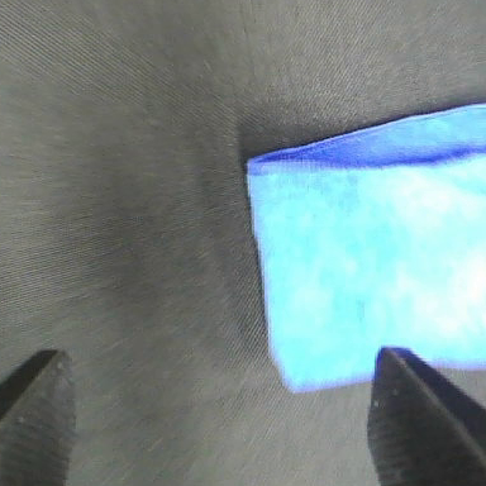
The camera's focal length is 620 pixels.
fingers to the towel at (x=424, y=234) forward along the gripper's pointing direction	18.3 cm
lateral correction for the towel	right
